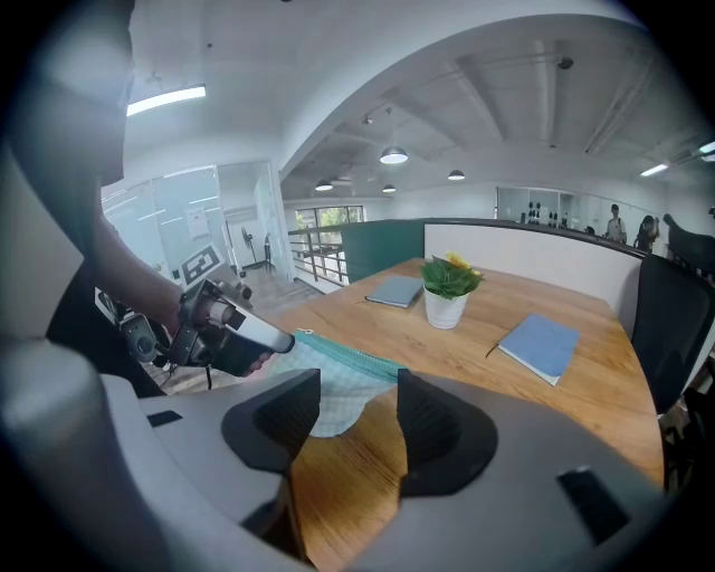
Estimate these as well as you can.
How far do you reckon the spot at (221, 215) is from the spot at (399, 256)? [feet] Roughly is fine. about 10 ft
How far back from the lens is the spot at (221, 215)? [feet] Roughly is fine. about 7 ft
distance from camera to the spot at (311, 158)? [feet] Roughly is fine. about 12 ft
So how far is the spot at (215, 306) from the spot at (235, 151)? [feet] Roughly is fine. about 11 ft
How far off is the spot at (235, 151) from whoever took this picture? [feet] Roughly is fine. about 6 ft
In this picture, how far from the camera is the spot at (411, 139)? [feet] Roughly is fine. about 11 ft
